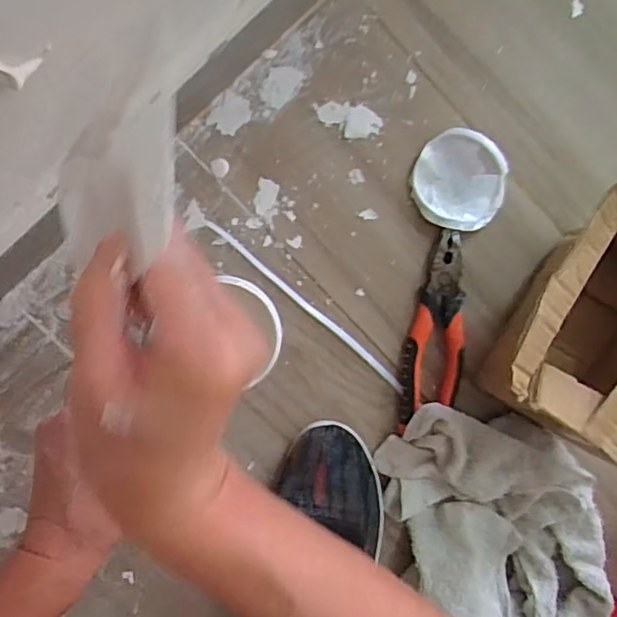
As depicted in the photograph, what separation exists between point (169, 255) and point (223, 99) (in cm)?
33.1

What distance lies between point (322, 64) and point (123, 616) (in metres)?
0.534

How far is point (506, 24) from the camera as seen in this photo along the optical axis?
532 millimetres

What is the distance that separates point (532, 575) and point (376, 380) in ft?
0.773

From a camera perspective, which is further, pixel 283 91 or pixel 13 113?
pixel 283 91

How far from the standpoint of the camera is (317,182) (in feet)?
1.739

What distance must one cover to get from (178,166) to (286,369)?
204 mm

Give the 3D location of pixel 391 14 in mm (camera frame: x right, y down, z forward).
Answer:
(73, -259, 524)

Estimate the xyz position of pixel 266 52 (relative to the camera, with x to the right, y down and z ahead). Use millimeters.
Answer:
(-36, -220, 514)

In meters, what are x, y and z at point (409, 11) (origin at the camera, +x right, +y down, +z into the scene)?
(0.089, -0.262, 0.525)

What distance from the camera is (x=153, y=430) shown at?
0.696 feet

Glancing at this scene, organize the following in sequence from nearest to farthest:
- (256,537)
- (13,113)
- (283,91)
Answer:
(256,537)
(13,113)
(283,91)

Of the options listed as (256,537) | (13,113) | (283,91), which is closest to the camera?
(256,537)

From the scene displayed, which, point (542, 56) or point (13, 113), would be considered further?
point (542, 56)

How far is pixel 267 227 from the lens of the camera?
0.531 metres

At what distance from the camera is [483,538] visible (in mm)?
563

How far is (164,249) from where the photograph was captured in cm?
22.6

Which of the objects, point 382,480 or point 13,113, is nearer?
point 13,113

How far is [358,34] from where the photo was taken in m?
0.524

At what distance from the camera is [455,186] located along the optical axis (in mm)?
535

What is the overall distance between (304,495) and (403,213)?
0.268 metres

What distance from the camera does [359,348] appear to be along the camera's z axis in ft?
1.789

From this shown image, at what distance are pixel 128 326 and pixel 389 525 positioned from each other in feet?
1.421
